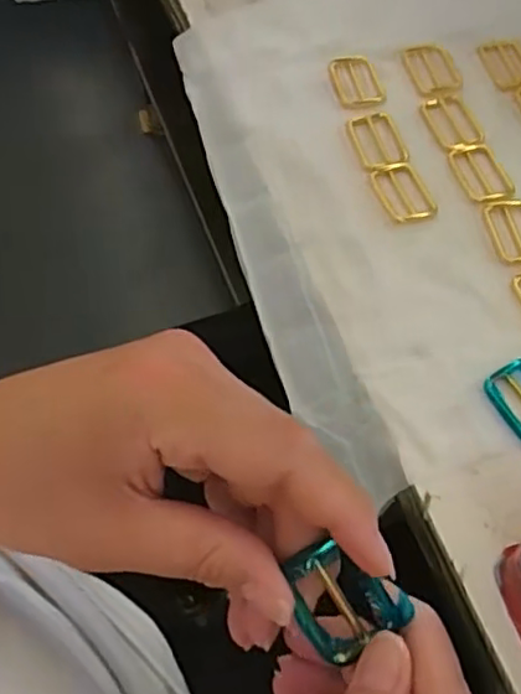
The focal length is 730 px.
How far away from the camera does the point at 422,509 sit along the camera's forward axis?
345 mm

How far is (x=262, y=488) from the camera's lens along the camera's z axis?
0.781 ft

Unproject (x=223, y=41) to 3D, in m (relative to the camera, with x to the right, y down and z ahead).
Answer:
(-0.025, -0.209, 0.498)

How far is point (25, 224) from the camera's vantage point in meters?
2.556

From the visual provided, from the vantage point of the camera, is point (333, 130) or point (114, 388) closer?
point (114, 388)

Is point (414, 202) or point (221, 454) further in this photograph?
point (414, 202)

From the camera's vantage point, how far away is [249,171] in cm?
44.7

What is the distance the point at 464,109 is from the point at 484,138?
0.031 metres

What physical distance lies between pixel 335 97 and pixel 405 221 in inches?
4.39

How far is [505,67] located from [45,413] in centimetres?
38.9

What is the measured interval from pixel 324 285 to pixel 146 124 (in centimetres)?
122.4

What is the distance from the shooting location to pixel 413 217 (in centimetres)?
41.9

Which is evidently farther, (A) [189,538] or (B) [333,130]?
(B) [333,130]

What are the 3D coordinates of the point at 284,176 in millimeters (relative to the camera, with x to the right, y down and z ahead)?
(15, -103, 439)

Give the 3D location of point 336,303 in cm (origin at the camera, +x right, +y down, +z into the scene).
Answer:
(4.3, -2.5, 40.1)

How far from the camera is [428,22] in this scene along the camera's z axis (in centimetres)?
49.1

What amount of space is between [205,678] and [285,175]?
28.5cm

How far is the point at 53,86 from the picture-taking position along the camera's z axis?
218.1 cm

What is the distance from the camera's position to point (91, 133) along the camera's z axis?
88.61 inches

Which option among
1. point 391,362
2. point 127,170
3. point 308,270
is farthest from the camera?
point 127,170

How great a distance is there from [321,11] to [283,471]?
0.378 meters

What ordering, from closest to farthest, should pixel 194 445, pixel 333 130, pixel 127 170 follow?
pixel 194 445 < pixel 333 130 < pixel 127 170

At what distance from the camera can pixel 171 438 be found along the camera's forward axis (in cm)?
22.5
